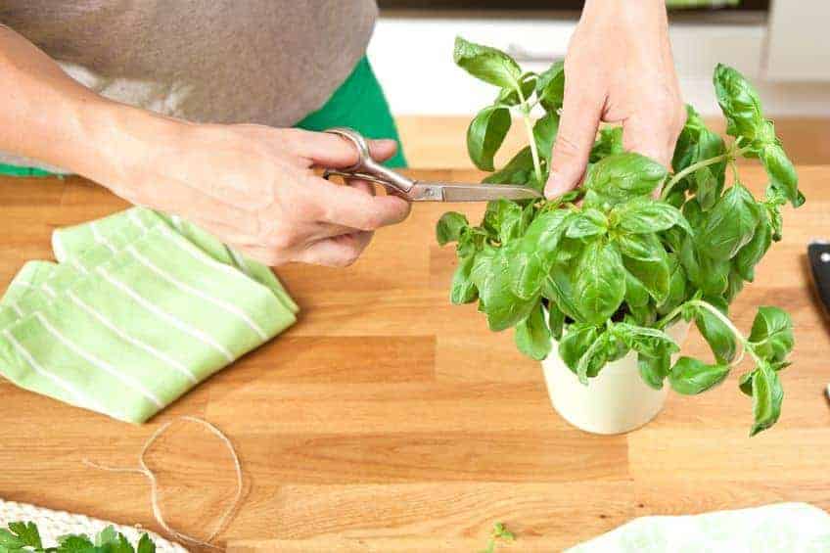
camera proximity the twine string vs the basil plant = basil plant
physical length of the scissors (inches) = 6.1
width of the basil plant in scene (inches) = 9.8
